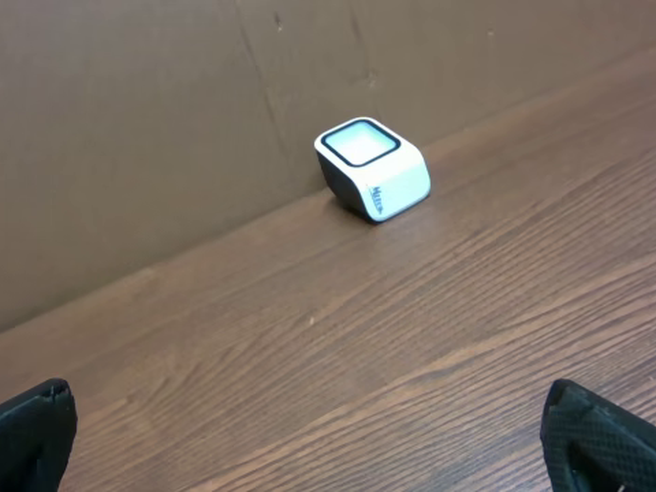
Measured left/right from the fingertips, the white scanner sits 79 mm right.
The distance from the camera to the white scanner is 493 mm.
